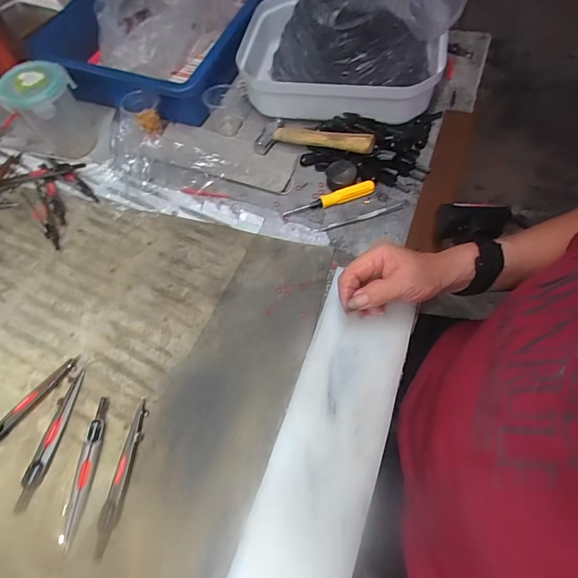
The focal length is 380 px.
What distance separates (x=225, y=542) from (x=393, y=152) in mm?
462

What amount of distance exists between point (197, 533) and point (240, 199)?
371 millimetres

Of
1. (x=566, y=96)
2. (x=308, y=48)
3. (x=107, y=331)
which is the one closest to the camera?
(x=107, y=331)

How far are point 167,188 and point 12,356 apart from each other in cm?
27.0

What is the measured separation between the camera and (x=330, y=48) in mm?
451

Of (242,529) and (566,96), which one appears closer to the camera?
(242,529)

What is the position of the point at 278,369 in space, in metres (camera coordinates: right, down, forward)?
(-0.011, 0.084, 0.395)

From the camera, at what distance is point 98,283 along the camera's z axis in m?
0.461

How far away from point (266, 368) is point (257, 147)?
30.5 cm

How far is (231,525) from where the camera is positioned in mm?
333

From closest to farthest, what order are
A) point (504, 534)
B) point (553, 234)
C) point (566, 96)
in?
point (504, 534)
point (553, 234)
point (566, 96)

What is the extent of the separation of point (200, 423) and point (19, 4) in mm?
822

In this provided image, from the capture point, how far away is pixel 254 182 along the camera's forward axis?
1.663 ft

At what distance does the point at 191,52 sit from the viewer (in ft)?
2.104

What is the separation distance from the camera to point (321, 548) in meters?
0.314

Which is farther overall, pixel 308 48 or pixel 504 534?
pixel 308 48

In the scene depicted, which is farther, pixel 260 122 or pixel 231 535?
pixel 260 122

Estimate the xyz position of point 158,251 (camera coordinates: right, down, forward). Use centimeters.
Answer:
(-16.2, -4.7, 47.1)

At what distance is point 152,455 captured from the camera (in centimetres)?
35.7

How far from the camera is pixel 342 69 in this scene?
462mm

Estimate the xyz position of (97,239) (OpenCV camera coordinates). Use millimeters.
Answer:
(-245, -64, 487)

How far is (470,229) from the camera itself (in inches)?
15.01

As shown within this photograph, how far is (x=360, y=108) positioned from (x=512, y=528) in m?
0.467
